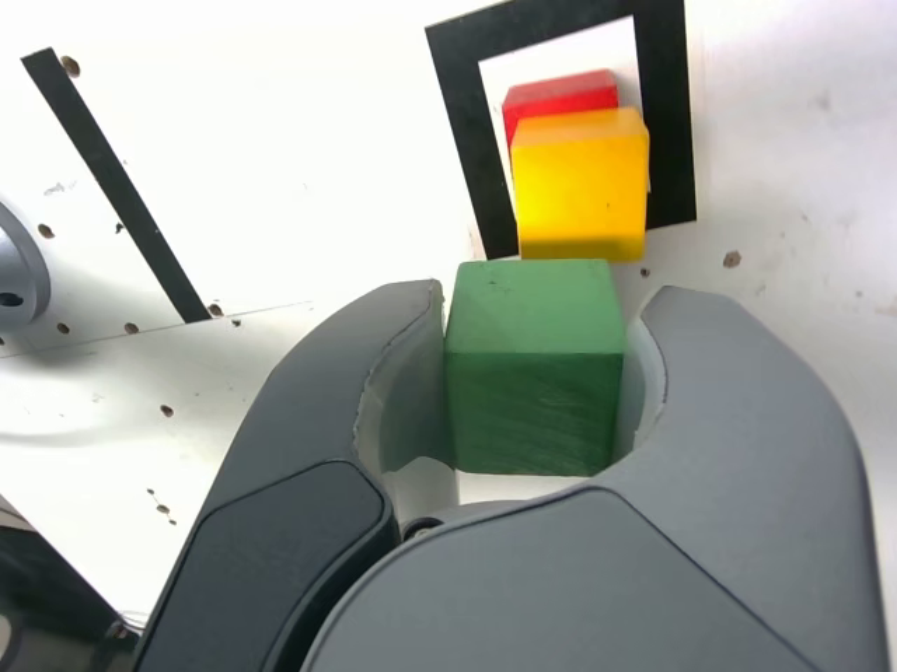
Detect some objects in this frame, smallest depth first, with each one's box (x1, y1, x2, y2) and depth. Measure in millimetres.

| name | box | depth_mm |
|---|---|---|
| yellow block | [512, 108, 649, 260] | 163 |
| red block | [503, 70, 618, 148] | 188 |

